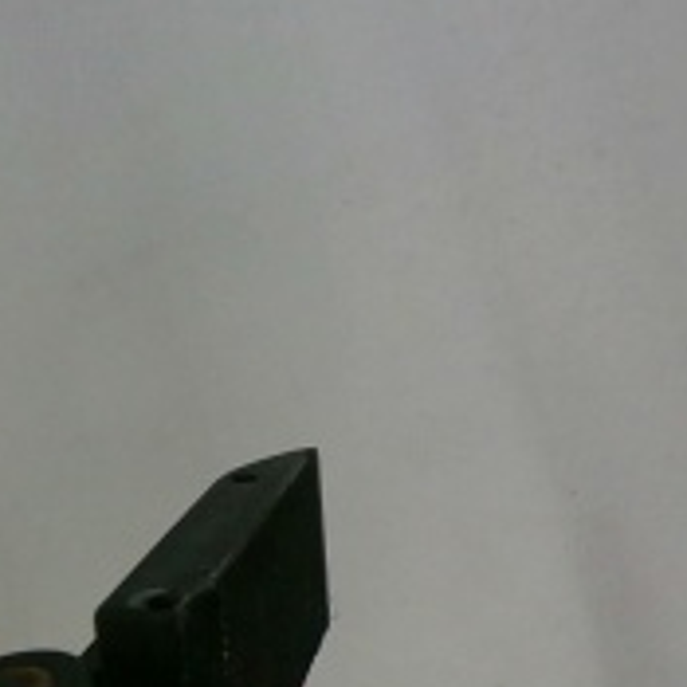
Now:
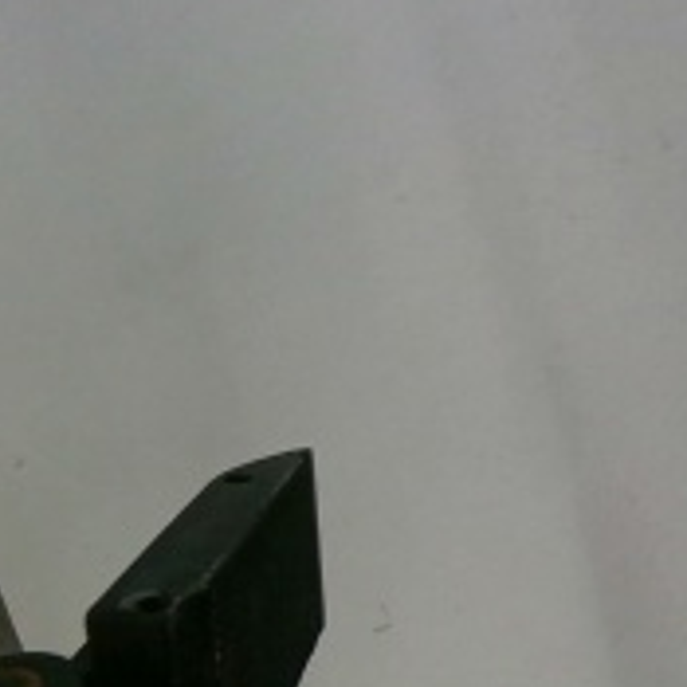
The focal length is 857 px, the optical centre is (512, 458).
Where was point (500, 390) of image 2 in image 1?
[444, 387]
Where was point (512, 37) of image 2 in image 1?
[452, 51]
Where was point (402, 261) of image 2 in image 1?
[349, 263]
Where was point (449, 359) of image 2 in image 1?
[395, 357]
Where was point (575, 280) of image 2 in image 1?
[515, 281]
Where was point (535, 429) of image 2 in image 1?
[478, 425]
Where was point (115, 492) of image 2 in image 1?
[71, 488]
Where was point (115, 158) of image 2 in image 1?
[72, 165]
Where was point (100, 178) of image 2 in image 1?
[57, 184]
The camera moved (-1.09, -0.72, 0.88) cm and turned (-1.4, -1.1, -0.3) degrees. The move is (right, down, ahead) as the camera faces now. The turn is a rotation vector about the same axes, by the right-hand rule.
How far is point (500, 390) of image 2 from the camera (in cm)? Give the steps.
In image 1: (444, 387)
Lens distortion: small
Corrected for the turn = (444, 387) rotated by (1.4, 1.1, 0.3) degrees = (461, 366)
Shift in x = 461 - 500 = -39 px
Pixels from centre = 461 - 512 = -51 px
Depth = (focal length × move right - pixels from centre × move ahead) / shift = (857 × (-1.09) - (-51) × 0.88) / (-39) = (-934.13 - (-44.88)) / (-39) = -889.25 / (-39) = 22.8 cm
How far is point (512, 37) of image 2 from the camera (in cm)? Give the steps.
In image 1: (452, 51)
Lens distortion: small
Corrected for the turn = (452, 51) rotated by (1.4, 1.1, 0.3) degrees = (470, 25)
Shift in x = 470 - 512 = -42 px
Pixels from centre = 470 - 512 = -42 px
Depth = (focal length × move right - pixels from centre × move ahead) / shift = (857 × (-1.09) - (-42) × 0.88) / (-42) = (-934.13 - (-36.96)) / (-42) = -897.17 / (-42) = 21.4 cm
